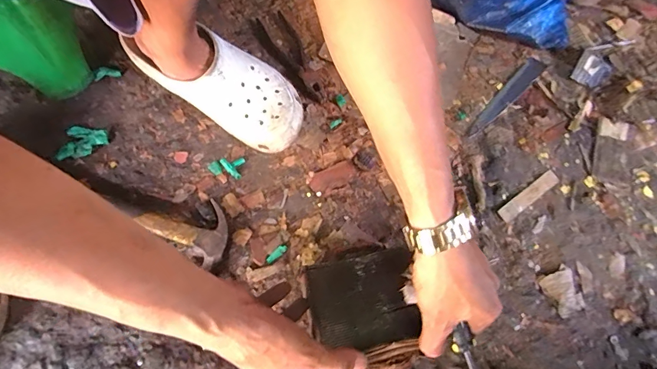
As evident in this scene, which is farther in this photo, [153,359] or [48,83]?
[48,83]

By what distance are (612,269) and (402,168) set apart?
0.38 meters

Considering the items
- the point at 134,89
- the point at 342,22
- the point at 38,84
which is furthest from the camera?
the point at 134,89

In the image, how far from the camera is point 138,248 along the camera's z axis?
0.892 feet

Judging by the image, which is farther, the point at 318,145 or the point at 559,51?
the point at 559,51

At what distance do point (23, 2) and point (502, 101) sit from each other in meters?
0.63

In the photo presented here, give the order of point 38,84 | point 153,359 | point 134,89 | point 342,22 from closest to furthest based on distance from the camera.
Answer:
point 342,22, point 153,359, point 38,84, point 134,89

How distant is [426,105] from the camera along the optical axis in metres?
0.30

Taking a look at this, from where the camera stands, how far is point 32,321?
0.46 metres

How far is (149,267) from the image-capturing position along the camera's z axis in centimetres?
27.0

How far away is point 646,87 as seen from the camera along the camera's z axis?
0.62m

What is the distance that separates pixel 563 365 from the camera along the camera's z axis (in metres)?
0.46

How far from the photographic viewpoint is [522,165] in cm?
55.8

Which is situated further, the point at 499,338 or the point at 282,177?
the point at 282,177

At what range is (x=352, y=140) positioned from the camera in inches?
22.25

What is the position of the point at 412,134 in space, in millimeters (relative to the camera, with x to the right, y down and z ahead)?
(63, -38, 301)

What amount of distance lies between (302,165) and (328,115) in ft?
0.29

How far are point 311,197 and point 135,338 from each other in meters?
0.27

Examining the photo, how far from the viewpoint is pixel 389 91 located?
0.30 metres

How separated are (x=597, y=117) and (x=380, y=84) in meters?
0.47

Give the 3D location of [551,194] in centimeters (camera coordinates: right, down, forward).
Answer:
(30.6, 1.3, 54.8)

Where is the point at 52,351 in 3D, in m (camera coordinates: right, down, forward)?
(-0.305, 0.184, 0.442)

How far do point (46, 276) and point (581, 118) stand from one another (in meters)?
0.67
